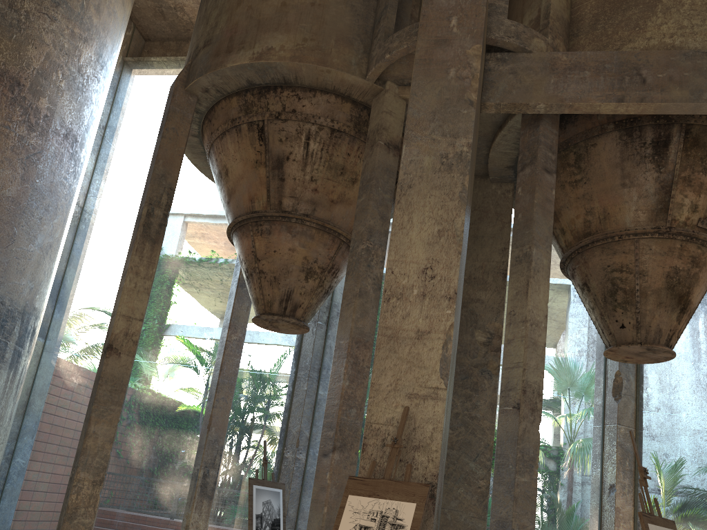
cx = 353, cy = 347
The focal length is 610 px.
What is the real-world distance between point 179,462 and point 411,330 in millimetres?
34636

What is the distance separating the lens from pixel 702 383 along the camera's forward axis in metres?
45.6

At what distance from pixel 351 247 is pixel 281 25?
2.92 m

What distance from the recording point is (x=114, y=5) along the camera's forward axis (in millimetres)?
10599

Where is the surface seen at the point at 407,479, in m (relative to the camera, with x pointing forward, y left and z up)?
(4.28, -0.38, -0.94)

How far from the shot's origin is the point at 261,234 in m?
8.13

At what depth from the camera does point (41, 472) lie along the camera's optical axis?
32.2m

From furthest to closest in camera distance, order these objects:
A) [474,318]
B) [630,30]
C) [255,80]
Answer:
[474,318] > [255,80] > [630,30]

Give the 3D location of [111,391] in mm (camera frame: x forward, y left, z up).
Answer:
(7022, 2801, -517)

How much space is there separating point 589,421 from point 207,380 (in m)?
27.4

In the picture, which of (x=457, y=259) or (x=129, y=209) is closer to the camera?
(x=457, y=259)

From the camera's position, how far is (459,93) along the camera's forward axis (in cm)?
561

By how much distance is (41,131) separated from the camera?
9.08 m

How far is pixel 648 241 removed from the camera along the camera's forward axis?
7100 mm

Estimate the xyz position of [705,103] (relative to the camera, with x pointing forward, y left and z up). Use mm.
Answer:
(6092, -3532, 2442)

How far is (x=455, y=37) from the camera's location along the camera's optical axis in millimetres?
5792

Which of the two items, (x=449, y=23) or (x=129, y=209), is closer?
(x=449, y=23)

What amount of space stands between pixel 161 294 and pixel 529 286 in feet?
134

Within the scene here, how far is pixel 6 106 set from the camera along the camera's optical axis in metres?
8.53

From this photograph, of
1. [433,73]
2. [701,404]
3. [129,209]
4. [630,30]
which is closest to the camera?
[433,73]

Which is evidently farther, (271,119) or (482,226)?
(482,226)

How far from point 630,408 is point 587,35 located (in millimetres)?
5745

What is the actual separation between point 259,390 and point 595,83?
3589 centimetres
